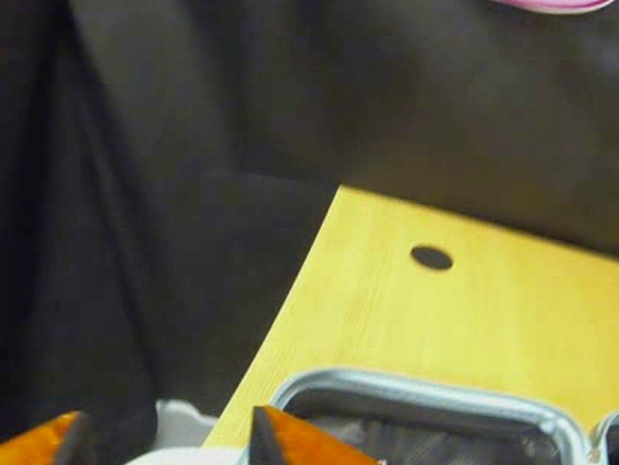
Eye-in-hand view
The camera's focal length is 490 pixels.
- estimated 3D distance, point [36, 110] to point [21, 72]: 0.06m
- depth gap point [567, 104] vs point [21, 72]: 0.11m
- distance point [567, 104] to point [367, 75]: 0.26m
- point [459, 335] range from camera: 0.43m
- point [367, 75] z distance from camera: 0.56m
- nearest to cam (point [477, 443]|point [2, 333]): Point [477, 443]
